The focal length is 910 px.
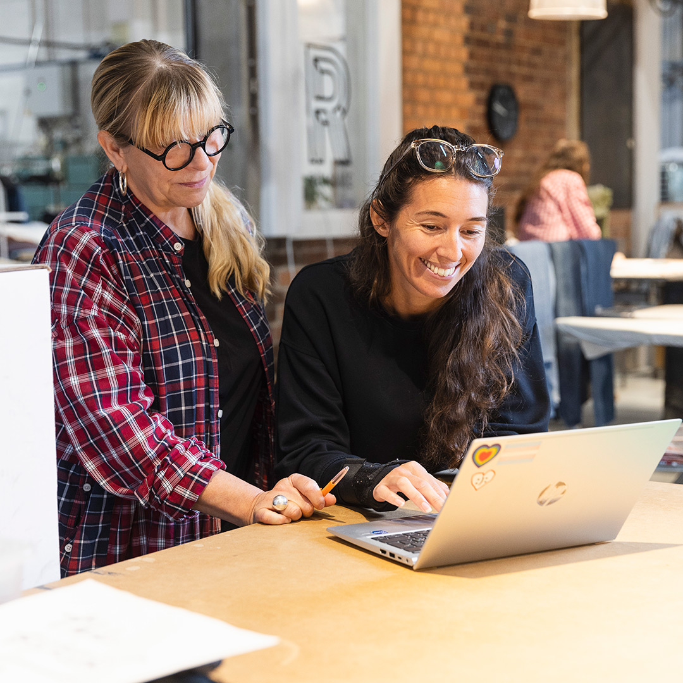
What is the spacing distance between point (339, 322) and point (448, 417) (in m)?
0.27

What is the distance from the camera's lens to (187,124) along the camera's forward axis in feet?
5.19

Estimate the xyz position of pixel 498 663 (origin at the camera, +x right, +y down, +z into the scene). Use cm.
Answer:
(15, 31, 88)

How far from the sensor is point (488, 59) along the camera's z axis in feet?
20.6

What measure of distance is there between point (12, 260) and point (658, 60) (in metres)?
5.72

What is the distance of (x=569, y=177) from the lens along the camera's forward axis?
582cm

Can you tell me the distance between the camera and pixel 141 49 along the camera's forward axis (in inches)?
64.0

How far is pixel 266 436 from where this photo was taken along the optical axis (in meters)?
1.83

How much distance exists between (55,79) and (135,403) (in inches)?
212

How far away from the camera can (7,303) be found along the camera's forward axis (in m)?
1.03

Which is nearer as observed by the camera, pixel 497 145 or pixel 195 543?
pixel 195 543

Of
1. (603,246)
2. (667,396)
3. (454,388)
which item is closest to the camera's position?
(454,388)

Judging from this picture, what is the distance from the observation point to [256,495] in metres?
1.42

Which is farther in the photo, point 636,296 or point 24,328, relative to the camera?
point 636,296

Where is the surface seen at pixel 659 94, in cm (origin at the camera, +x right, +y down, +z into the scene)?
(277, -215, 791)

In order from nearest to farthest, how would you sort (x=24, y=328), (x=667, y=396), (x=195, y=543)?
(x=24, y=328), (x=195, y=543), (x=667, y=396)

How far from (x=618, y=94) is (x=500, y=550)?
735 centimetres

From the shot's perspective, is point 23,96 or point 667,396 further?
point 23,96

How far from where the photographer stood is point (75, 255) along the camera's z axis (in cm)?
152

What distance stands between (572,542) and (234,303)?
0.82m

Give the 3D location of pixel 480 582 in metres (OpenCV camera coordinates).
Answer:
(0.17, 0.29, 1.10)

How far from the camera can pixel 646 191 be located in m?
7.87

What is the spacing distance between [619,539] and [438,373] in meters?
0.51
